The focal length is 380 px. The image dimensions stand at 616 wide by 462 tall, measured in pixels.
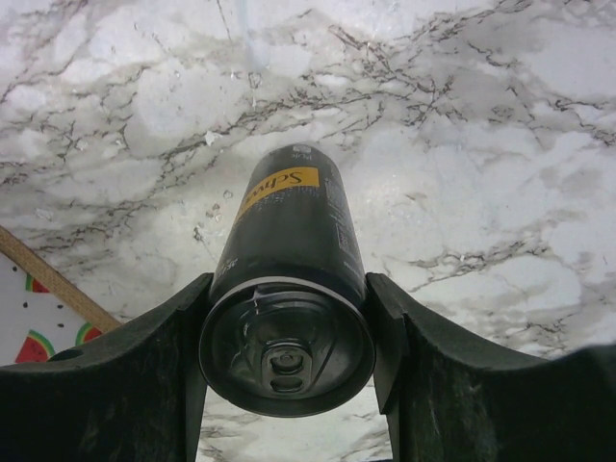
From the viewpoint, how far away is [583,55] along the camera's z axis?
22.1cm

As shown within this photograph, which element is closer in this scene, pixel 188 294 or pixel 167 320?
pixel 167 320

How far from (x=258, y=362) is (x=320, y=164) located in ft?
0.374

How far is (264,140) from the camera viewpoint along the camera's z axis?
23.2 cm

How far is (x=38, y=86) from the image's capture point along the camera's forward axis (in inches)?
8.44

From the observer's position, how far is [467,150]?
0.240m

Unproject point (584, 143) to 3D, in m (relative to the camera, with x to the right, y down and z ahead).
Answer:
(0.178, -0.057, 0.242)

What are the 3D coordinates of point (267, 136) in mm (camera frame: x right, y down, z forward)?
(-26, -59, 231)

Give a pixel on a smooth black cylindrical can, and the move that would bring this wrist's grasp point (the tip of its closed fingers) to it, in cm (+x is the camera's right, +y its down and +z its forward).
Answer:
(289,221), offset (0.0, -2.2, -1.7)

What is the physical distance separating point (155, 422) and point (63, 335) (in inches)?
8.68

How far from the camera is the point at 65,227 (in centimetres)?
24.8

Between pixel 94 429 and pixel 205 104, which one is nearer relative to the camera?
pixel 94 429

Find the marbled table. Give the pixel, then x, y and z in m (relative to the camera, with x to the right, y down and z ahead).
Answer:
[500, 135], at (0.121, -0.062, 0.237)

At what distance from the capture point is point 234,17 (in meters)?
0.206

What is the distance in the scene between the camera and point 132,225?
0.820ft

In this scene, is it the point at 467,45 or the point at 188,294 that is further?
the point at 467,45

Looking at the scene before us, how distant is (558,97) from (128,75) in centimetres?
25.7

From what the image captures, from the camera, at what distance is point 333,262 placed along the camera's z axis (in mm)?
116

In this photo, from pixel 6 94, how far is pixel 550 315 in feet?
1.307
